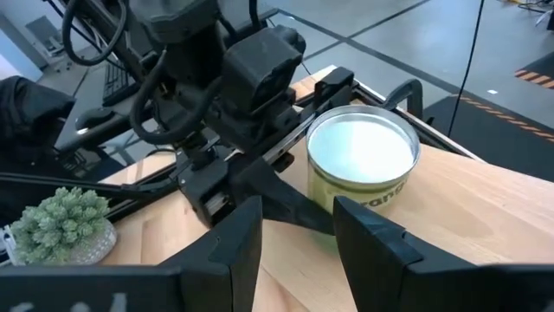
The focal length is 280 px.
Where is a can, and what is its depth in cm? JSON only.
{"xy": [362, 141], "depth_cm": 19.1}
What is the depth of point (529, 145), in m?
1.358
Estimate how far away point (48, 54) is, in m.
4.744
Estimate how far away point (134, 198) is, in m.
0.582
